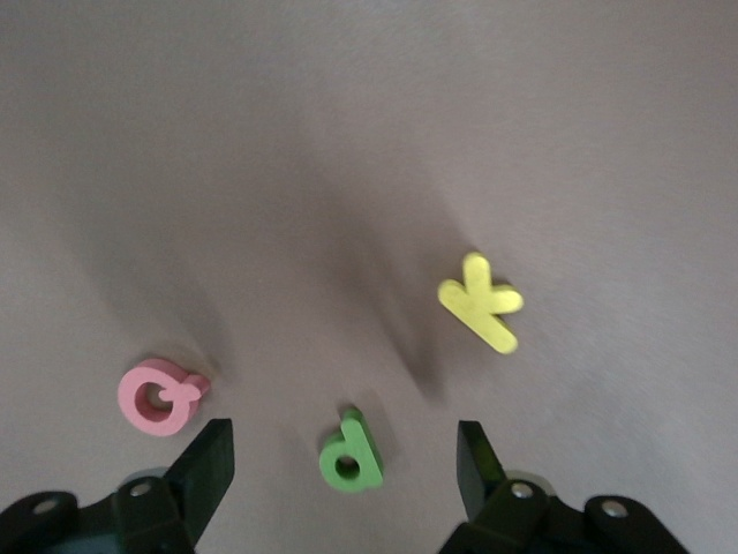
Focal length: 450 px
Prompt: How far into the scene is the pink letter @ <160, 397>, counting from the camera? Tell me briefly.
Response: The scene depth at the pink letter @ <160, 397> is 0.18 meters.

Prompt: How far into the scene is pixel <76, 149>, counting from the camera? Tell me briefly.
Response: The scene depth at pixel <76, 149> is 0.17 meters.

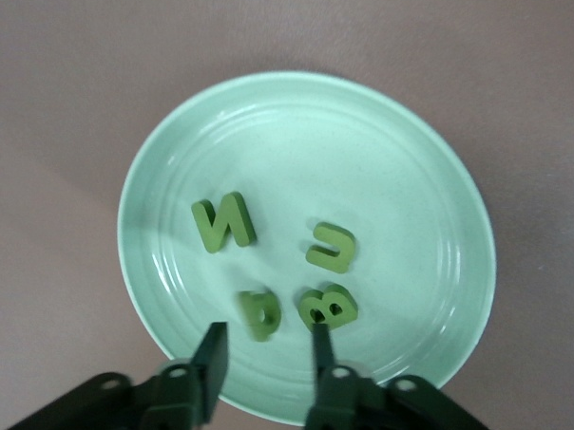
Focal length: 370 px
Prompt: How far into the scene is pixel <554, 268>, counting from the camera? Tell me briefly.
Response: The scene depth at pixel <554, 268> is 0.19 meters.

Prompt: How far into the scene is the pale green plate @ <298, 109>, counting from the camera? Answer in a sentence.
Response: The scene depth at the pale green plate @ <298, 109> is 0.18 meters.

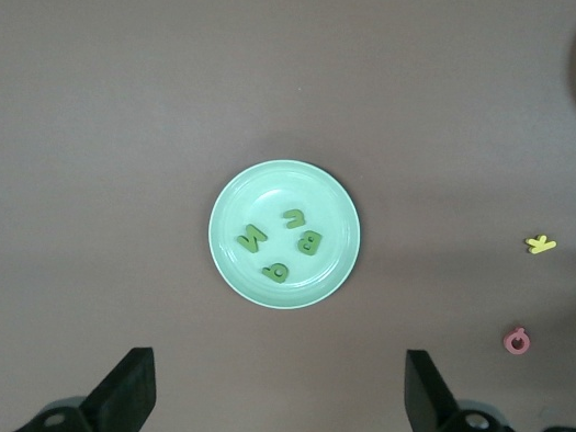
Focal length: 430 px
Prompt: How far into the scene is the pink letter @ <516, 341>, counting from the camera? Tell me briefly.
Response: The scene depth at the pink letter @ <516, 341> is 0.58 meters.

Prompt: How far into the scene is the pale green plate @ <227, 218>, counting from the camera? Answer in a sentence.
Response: The scene depth at the pale green plate @ <227, 218> is 0.58 meters.

